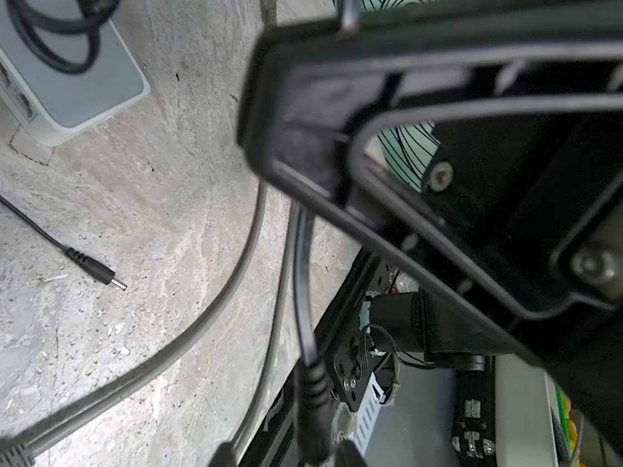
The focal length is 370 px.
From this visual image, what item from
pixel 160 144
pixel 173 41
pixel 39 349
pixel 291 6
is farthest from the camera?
pixel 291 6

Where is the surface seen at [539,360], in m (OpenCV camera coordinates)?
(0.046, 0.024, 0.079)

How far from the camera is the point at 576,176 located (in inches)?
2.85

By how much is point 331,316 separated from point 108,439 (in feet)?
0.839

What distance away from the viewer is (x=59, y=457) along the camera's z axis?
0.171 metres

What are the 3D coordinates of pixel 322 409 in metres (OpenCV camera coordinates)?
(0.002, 0.037, 0.083)

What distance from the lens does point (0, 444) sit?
0.153 m

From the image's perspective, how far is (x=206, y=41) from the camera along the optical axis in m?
0.308

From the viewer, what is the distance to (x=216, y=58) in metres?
0.314

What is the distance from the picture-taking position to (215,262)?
0.901 ft

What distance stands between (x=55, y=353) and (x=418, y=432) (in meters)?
0.497

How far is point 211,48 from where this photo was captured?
311 mm

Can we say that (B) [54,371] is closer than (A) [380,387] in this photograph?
Yes

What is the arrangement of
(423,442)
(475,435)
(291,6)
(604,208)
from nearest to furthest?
1. (604,208)
2. (291,6)
3. (423,442)
4. (475,435)

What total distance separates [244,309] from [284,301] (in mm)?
51

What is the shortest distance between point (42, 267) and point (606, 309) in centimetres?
21.8

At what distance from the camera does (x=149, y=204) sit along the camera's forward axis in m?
0.236

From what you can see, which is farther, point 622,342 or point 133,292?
point 133,292

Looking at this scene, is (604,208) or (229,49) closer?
(604,208)

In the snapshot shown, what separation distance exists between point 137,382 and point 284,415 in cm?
14.9

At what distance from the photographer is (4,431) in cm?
15.5

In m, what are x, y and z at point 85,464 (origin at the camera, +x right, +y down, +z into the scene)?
(-0.115, 0.110, 0.180)

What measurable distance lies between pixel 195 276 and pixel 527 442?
1.868 feet
